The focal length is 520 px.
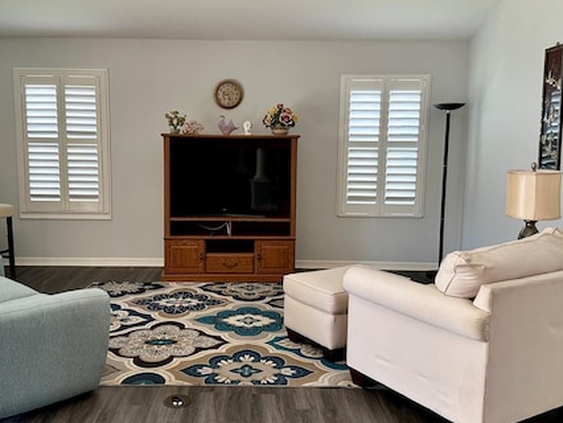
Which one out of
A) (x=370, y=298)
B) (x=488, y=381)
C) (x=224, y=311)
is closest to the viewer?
(x=488, y=381)

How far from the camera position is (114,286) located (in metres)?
4.93

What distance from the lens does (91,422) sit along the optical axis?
254 centimetres

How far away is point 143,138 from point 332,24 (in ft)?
7.63

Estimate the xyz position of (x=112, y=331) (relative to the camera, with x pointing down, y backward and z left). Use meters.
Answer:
(0.87, -3.74, 1.23)

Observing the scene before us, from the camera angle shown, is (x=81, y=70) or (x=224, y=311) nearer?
(x=224, y=311)

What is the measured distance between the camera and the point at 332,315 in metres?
3.27

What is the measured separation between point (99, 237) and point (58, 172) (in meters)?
0.84

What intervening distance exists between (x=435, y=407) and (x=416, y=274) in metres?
3.37

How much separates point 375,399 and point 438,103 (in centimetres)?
376

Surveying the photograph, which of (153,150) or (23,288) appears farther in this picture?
(153,150)

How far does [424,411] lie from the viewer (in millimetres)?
2747

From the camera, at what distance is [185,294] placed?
15.5ft

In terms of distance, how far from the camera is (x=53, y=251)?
5.75 m

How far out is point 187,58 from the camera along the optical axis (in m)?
5.64

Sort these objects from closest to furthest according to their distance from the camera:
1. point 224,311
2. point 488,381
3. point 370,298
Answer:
point 488,381
point 370,298
point 224,311

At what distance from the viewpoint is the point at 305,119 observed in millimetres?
5757

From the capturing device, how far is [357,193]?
19.2 feet

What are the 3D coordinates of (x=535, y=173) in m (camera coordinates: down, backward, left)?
(-0.23, -3.34, -1.57)

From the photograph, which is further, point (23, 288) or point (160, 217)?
point (160, 217)

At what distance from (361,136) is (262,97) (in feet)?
3.83

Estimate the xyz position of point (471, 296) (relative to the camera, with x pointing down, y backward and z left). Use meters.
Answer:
(0.37, -2.34, -0.83)

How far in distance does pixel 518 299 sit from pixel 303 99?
3860 mm
